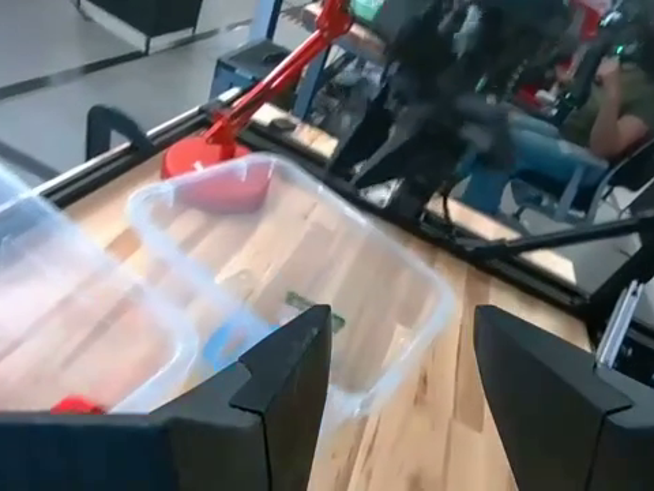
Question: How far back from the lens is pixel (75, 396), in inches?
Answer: 14.7 in

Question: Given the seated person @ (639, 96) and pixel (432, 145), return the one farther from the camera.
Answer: the seated person @ (639, 96)

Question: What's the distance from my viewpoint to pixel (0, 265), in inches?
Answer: 17.6 in

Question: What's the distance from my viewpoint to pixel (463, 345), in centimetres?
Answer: 57.1 cm

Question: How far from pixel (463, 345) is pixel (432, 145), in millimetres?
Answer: 341 mm

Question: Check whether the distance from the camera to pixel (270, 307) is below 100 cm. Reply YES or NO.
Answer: YES

